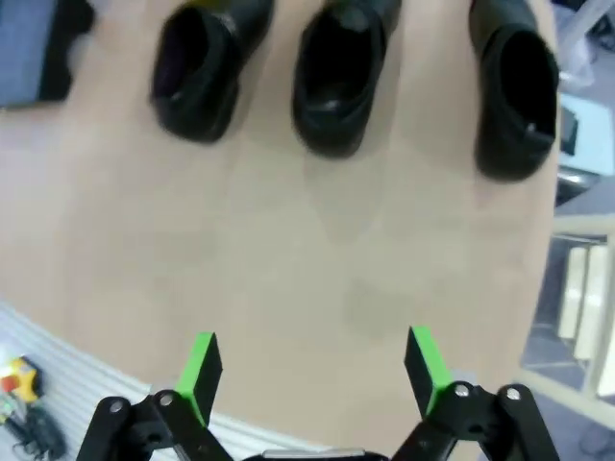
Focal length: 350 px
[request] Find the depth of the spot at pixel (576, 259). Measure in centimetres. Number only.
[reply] 88.3
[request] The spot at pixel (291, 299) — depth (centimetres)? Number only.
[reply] 35.0
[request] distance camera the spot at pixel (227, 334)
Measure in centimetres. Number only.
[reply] 36.2
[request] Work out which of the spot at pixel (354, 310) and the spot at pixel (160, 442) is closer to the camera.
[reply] spot at pixel (160, 442)
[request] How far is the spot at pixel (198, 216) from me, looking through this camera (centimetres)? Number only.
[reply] 37.0
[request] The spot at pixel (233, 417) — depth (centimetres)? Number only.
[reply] 36.1
